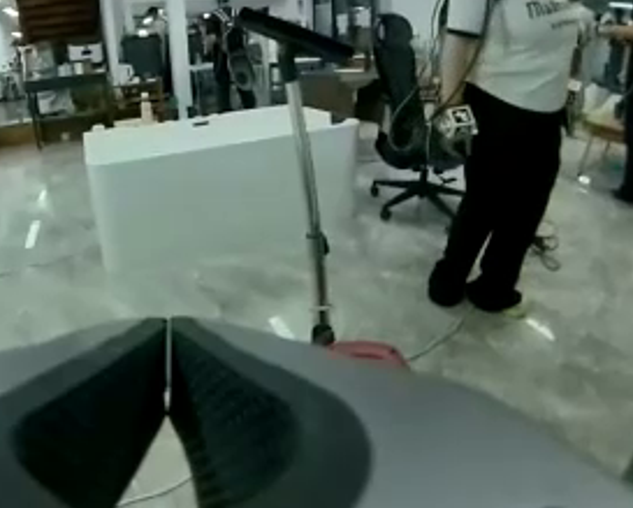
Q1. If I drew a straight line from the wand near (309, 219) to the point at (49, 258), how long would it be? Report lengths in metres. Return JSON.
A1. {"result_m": 1.48}

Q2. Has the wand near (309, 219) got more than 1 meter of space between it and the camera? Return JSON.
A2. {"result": false}

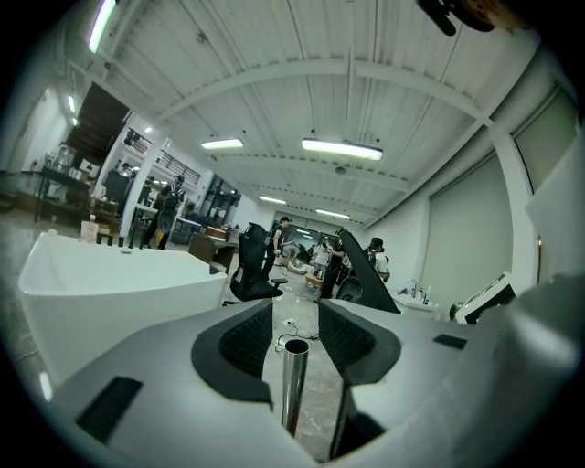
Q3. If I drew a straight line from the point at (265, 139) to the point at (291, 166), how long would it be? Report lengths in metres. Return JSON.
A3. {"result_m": 0.81}

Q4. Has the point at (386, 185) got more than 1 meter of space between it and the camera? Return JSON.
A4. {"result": true}

